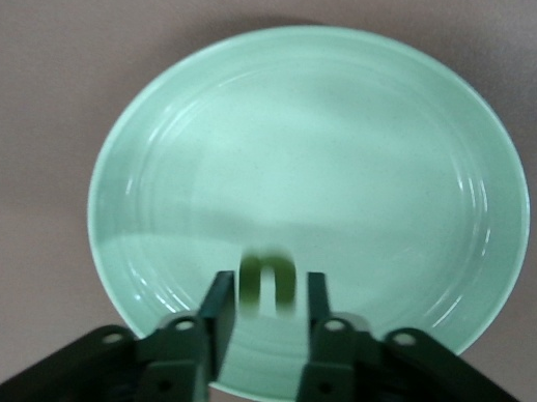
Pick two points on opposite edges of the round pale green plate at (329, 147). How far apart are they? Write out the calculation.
Real size ≈ 19.0 cm
Edges: (95, 263), (513, 148)
Apparent size = sqrt((513 - 95)^2 + (263 - 148)^2) = 434 px
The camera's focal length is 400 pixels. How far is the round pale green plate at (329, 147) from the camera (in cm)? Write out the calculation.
Depth = focal length * real size / apparent size = 400 * 19.0 / 434 = 17.5 cm
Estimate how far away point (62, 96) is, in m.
0.19
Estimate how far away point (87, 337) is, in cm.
11.0
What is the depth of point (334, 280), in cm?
21.6
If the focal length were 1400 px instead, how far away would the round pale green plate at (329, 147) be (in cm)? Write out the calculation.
Depth = focal length * real size / apparent size = 1400 * 19.0 / 434 = 61.3 cm
